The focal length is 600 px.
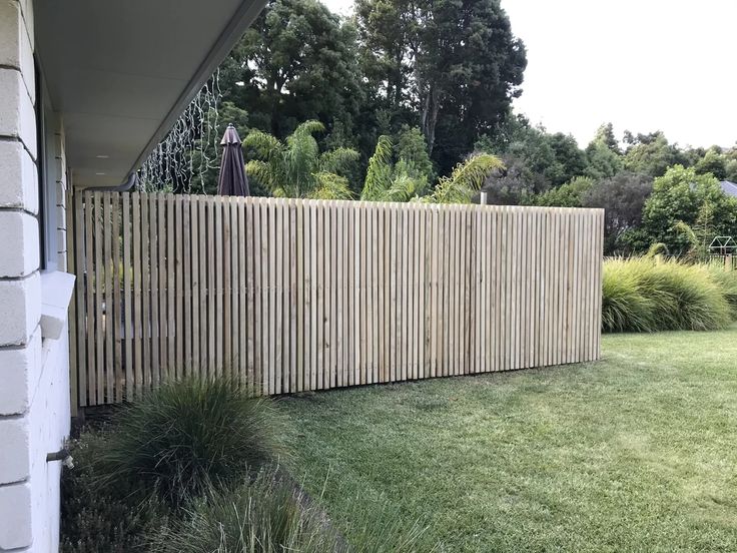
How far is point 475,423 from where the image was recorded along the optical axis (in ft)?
16.9

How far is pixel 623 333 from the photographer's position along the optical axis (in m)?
10.2

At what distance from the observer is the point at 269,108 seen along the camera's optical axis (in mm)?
23375

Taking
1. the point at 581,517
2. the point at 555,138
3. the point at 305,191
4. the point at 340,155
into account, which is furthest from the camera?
the point at 555,138

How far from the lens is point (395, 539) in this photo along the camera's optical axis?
227cm

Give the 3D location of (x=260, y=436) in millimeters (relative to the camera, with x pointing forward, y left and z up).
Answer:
(3637, 650, -964)

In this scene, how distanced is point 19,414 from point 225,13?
160 cm

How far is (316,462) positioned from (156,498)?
1315 mm

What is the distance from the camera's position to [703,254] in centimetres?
1544

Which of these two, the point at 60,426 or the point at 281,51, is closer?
the point at 60,426

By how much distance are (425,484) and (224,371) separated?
4.99 feet

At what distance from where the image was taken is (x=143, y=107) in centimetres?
394

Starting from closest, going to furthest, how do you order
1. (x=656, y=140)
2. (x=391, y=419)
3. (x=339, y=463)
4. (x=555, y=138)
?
(x=339, y=463)
(x=391, y=419)
(x=555, y=138)
(x=656, y=140)

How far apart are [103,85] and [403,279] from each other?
12.9ft

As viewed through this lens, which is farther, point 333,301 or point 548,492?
point 333,301

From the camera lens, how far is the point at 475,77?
2984 centimetres

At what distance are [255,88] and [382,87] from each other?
793cm

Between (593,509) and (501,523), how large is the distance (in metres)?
0.61

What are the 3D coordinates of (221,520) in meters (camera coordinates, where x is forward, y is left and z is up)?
(2.38, 0.58, -0.96)

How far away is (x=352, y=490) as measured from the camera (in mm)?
3697

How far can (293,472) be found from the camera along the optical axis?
3914 millimetres

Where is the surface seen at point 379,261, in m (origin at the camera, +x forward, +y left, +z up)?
(6.57, -0.11, 0.16)
